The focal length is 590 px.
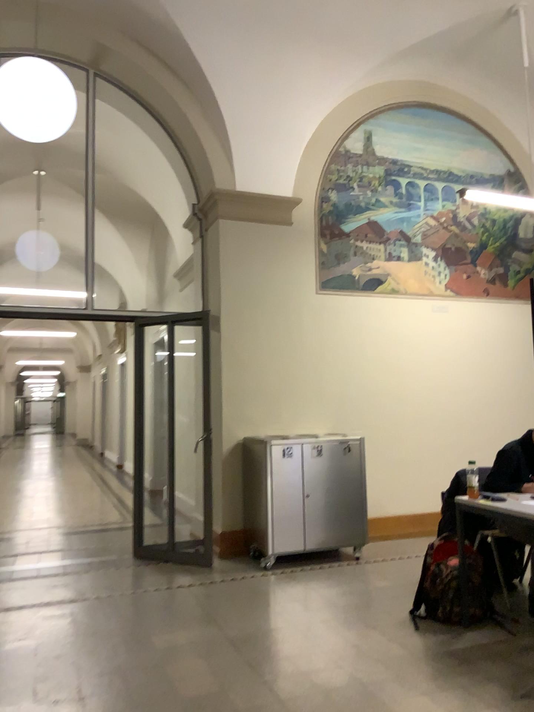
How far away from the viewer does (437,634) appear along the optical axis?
3152 millimetres

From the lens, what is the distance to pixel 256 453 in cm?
495

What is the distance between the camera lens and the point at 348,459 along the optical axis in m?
4.99

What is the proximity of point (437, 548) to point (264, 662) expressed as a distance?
134cm

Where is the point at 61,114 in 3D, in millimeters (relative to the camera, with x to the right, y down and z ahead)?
(-1211, -1386, 3498)

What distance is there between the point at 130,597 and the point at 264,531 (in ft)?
3.90

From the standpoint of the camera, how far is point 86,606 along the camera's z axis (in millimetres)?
3715

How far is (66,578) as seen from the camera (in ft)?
14.1

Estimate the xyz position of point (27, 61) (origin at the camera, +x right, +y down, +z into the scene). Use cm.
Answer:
(-139, -168, 346)

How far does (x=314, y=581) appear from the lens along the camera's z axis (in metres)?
4.09

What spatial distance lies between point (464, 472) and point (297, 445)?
4.53 ft

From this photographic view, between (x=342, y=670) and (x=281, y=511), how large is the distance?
1938 mm

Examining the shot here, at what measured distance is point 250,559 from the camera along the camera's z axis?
474 centimetres

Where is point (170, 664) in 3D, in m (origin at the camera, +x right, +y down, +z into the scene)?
(-0.47, 1.53, 2.86)

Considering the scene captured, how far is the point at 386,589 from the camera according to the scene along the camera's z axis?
3.88 m

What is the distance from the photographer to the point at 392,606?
3.57m
